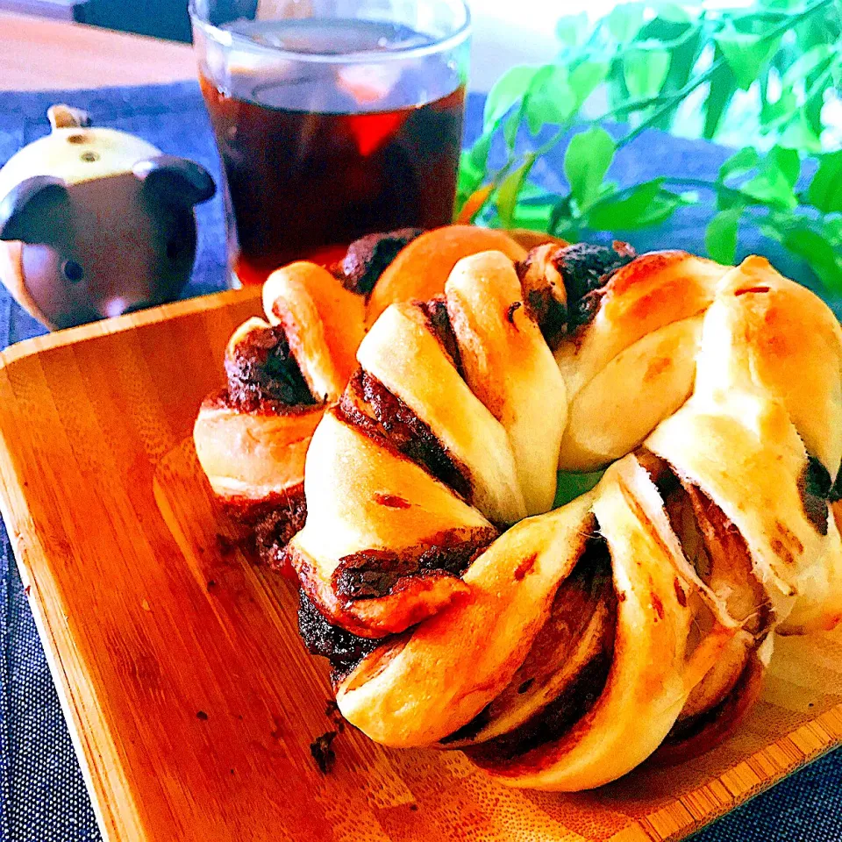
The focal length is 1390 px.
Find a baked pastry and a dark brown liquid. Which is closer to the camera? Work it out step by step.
Baked pastry: pixel (312, 365), depth ≈ 33.3 cm
Dark brown liquid: pixel (331, 172), depth ≈ 40.0 cm
Comparison: 33.3 < 40.0
Answer: baked pastry
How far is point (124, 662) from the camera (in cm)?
31.5
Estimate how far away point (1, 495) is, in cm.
34.1
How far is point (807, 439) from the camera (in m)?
0.30
